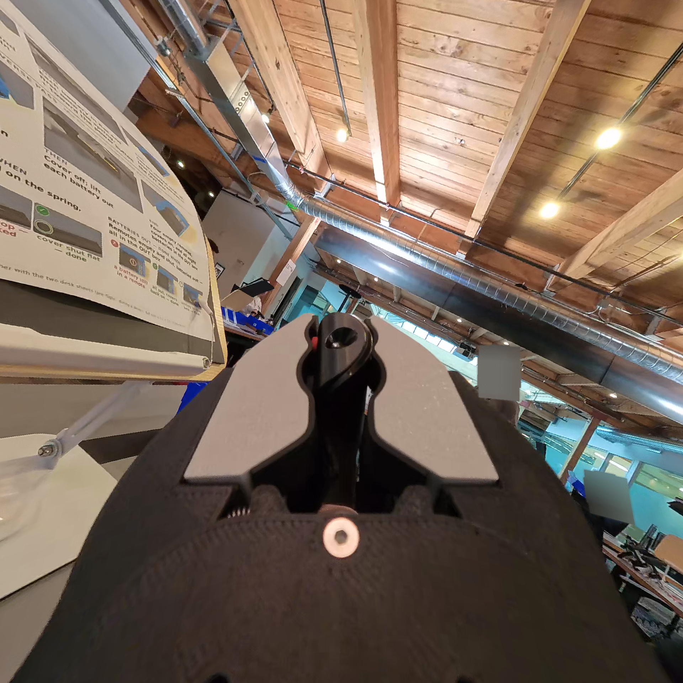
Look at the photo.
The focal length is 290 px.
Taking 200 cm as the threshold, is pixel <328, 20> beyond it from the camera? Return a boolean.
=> true
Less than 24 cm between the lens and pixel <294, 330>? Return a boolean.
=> true
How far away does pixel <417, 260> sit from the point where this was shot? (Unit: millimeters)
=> 4009 mm
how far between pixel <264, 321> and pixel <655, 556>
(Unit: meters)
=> 4.201 m
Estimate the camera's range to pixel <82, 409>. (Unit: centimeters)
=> 41.4 cm
